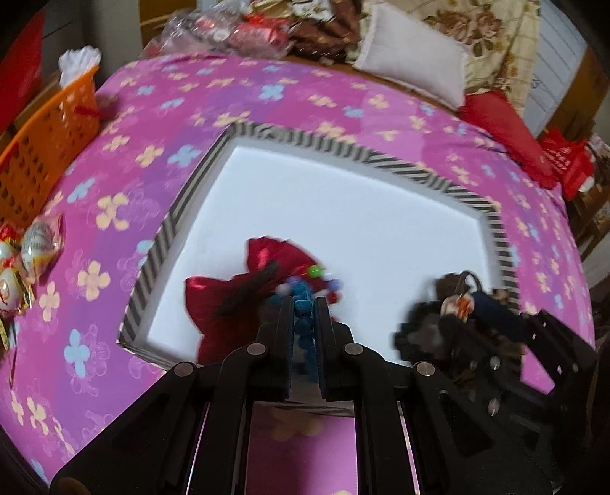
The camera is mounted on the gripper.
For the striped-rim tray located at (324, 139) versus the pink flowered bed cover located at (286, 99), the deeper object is the pink flowered bed cover.
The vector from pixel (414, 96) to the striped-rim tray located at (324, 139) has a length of 595 millimetres.
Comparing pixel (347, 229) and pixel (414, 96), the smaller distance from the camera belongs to pixel (347, 229).
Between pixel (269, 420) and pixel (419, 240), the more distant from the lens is pixel (419, 240).
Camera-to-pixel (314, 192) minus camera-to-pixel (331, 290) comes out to 56 millimetres.
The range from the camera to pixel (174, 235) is 161 millimetres.
